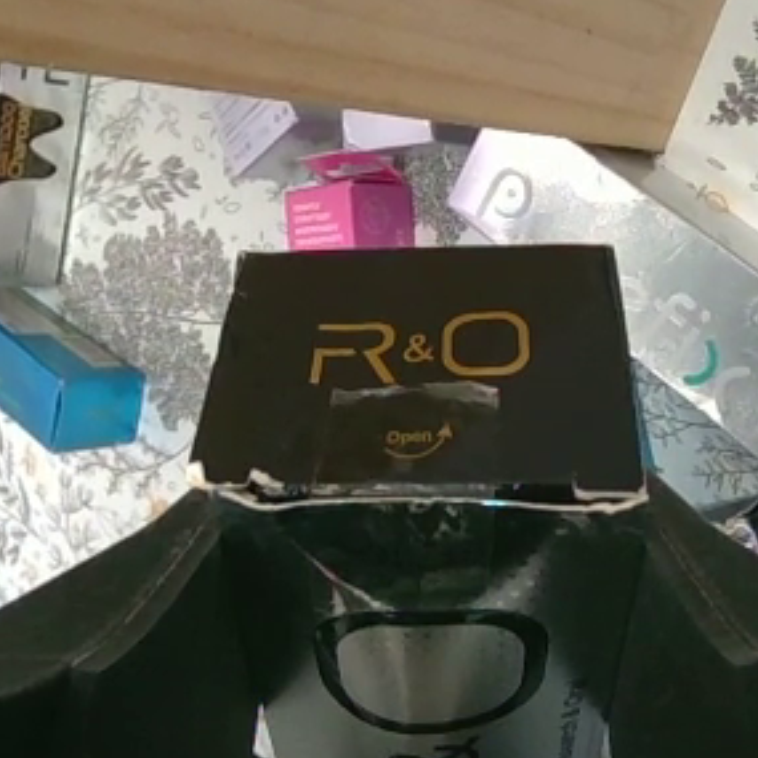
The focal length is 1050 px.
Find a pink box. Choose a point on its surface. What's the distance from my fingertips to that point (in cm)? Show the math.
Where the fingertips would meet: pixel (435, 470), depth ≈ 14.9 cm
Pink box: pixel (357, 206), depth ≈ 39.2 cm
Forward = object depth - fingertip depth = 39.2 - 14.9 = 24.3 cm
Right of the fingertips ≈ -3.1 cm
Down from the fingertips ≈ -6.8 cm
Total distance = sqrt(forward^2 + right^2 + down^2) = sqrt(24.3^2 + (-3.1)^2 + (-6.8)^2) = 25.4 cm
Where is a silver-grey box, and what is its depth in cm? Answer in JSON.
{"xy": [22, 113], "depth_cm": 52.9}
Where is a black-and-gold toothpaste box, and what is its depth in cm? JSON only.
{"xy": [418, 445], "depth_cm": 11.0}
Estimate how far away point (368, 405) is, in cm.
11.4
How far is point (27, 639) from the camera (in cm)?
7.9
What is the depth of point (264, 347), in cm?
12.2
